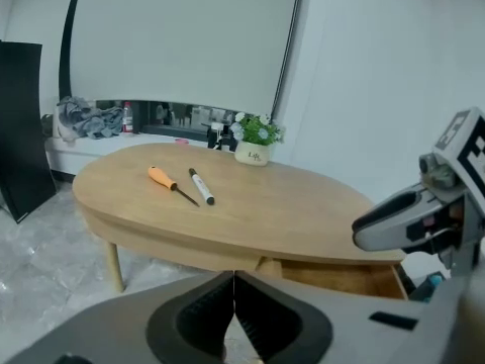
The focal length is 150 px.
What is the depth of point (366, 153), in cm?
71.2
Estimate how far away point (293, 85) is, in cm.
59.7
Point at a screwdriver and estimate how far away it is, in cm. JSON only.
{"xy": [156, 174], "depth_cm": 31.3}
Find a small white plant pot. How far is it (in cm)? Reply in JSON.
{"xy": [253, 154], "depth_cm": 51.9}
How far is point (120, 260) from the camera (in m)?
0.556
